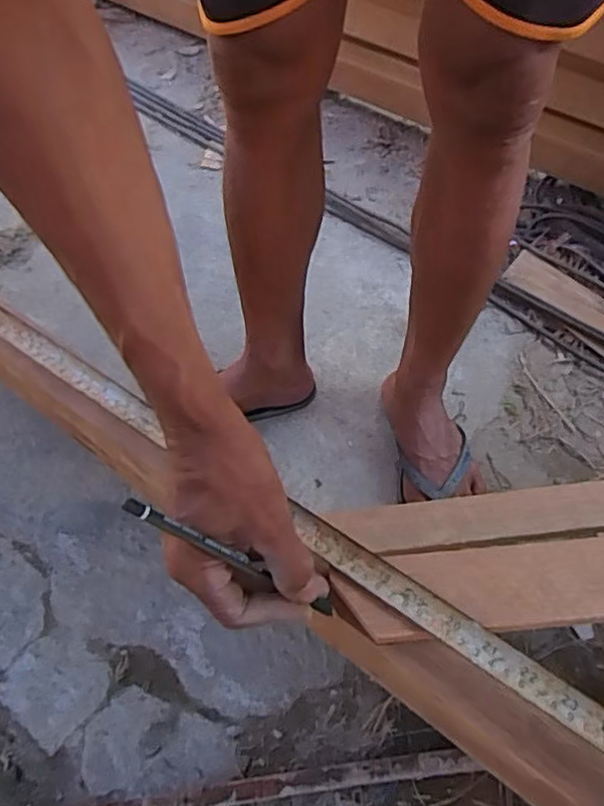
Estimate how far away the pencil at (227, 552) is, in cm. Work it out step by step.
Edge pixels: (126, 501), (332, 613)
Actual size across the line of sight ≈ 13.6 cm
Size in the image = √((332 - 126)² + (613 - 501)²) = 234 px
Focal length ≈ 630 px
Depth = focal length · actual size / size in the image = 630 · 13.6 / 234 = 36.6 cm
